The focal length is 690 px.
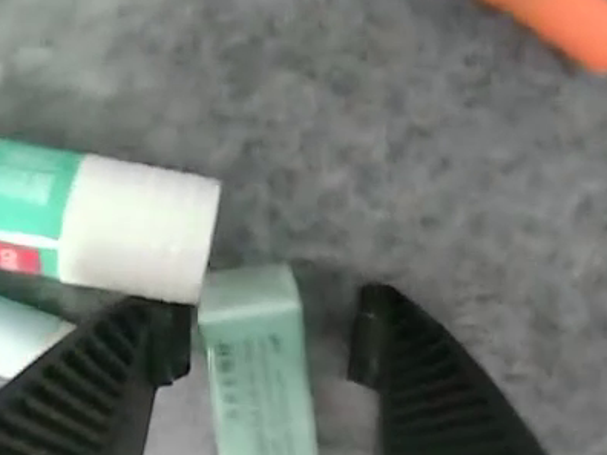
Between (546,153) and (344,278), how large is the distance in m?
0.039

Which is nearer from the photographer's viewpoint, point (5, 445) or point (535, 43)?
point (5, 445)

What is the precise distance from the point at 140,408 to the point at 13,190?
0.127 feet

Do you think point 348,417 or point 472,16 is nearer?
point 472,16

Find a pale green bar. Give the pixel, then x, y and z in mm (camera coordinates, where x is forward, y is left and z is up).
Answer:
(262, 431), at (115, 7, -33)

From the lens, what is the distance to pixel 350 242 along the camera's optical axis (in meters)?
0.119

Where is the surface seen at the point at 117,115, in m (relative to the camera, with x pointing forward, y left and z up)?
(0.108, 0.030, 0.018)

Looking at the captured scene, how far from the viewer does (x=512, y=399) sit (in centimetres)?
13.2

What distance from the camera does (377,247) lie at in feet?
0.392

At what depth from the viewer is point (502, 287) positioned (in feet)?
0.406

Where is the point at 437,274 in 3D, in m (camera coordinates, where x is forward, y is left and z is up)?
(0.122, -0.023, -0.008)

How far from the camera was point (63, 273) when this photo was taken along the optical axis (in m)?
0.107

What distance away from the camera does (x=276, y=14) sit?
0.345 feet

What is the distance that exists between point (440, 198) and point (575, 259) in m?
0.026

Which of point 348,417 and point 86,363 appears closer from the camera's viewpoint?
point 86,363

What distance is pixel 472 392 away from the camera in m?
0.100

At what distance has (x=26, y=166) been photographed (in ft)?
0.344

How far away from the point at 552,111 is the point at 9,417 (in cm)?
9.3
